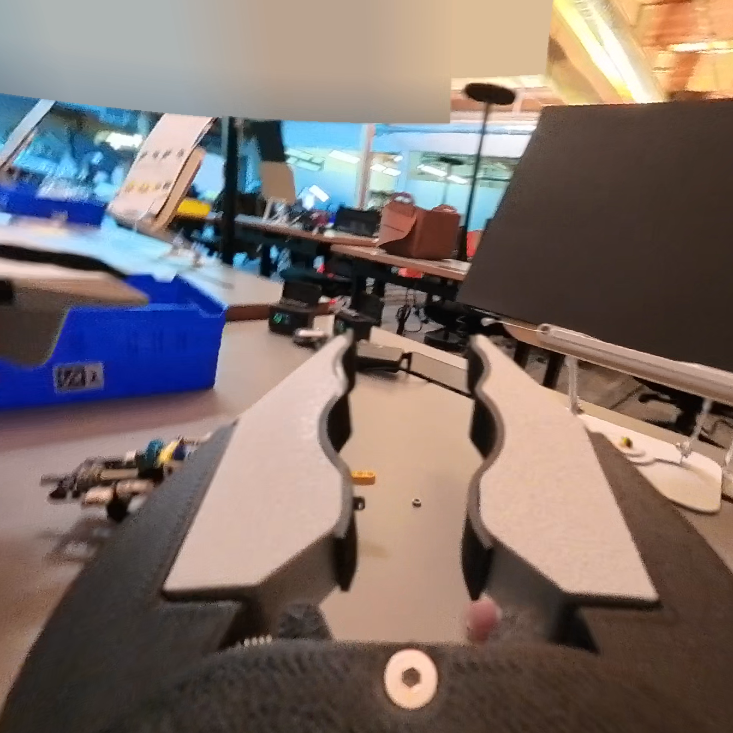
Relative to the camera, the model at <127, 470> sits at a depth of 320 mm.
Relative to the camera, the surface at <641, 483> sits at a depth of 74 mm.
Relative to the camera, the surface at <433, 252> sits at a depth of 2524 mm.
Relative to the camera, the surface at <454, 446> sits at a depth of 486 mm.
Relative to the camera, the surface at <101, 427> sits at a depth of 450 mm.
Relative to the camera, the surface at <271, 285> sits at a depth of 1172 mm.
